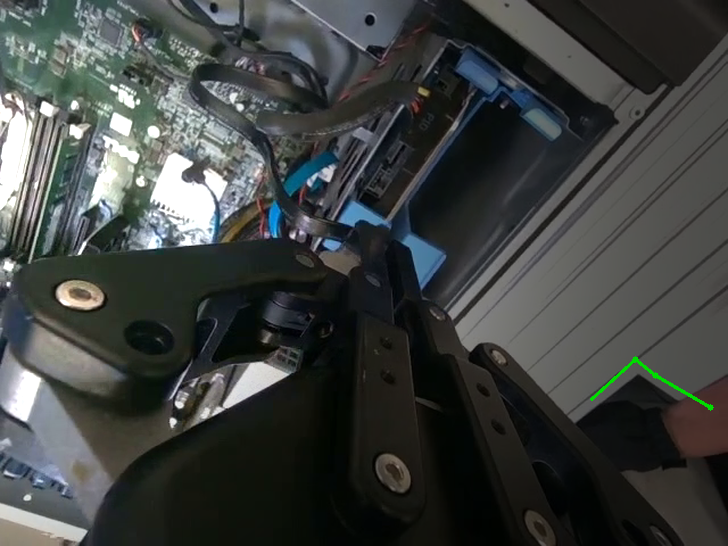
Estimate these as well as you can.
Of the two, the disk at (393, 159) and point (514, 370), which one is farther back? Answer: the disk at (393, 159)
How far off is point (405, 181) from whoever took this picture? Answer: 19.6 cm
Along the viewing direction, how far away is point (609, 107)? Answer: 16.1 cm
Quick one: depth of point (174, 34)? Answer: 29.0 cm
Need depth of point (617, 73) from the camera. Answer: 15.4 cm
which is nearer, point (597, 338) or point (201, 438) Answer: point (201, 438)
